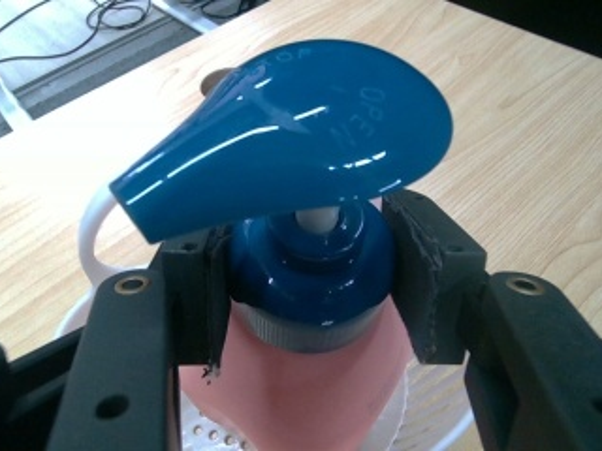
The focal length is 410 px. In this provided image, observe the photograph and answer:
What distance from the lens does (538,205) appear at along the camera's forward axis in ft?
0.902

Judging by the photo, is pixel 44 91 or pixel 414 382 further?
pixel 44 91

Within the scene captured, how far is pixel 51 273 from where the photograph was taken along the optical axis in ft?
0.816

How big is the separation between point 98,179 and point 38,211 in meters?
0.046

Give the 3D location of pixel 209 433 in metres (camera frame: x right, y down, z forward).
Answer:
(-0.044, 0.100, 0.193)

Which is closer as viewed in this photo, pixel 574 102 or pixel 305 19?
pixel 574 102

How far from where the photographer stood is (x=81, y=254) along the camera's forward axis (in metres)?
0.121

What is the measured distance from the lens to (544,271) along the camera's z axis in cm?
24.6

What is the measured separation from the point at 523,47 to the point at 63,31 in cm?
184.2

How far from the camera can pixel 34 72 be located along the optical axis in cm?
147.2

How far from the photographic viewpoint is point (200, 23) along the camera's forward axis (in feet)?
5.300

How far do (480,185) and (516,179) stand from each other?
2.6 cm

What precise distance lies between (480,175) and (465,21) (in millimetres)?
208

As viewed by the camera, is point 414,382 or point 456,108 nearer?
point 414,382

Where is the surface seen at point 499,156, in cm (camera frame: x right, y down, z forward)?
(14.3, -5.0, 30.1)

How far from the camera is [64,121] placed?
13.14 inches

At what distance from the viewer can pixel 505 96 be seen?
13.37 inches
